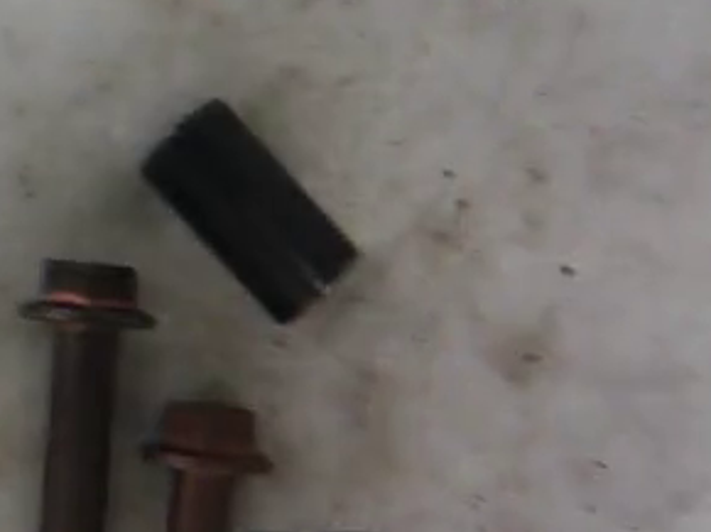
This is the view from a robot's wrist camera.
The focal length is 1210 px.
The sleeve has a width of 1.7 cm.
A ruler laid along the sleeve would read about 3.5 cm.
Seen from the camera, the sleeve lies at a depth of 18.6 cm.
